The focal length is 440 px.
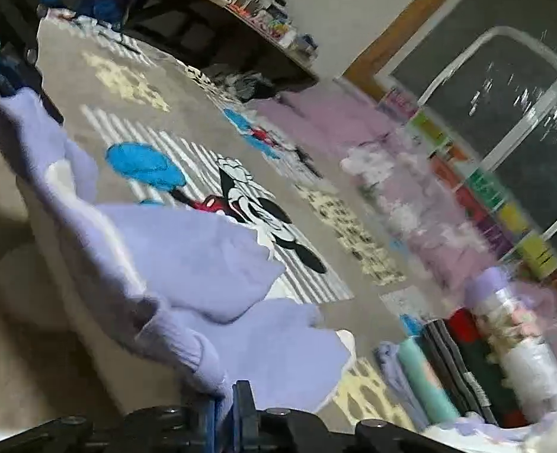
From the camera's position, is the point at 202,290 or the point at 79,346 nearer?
the point at 79,346

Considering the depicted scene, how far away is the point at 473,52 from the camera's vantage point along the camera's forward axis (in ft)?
5.695

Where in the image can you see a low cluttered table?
(223, 23)

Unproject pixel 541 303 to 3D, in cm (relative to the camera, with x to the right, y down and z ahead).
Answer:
(98.8, 24.7, 141.7)

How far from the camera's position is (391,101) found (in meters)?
1.867

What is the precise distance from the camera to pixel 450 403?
460mm

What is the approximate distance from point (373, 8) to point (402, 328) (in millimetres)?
1791

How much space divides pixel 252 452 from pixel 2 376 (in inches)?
6.19

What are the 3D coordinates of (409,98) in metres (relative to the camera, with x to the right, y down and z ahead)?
(0.580, -0.569, 1.840)

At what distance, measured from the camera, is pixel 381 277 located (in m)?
0.864

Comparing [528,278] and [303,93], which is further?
[303,93]

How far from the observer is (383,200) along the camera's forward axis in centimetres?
146.5

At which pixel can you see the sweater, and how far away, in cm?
(169, 254), 31.8 cm

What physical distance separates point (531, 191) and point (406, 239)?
0.678 meters

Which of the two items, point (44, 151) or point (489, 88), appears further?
point (489, 88)

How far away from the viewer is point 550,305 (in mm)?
1406

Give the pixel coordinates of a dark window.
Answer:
(543,64)

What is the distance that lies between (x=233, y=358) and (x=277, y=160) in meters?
0.694

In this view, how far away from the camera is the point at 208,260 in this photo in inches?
13.90

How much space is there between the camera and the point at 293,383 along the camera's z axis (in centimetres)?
31.0
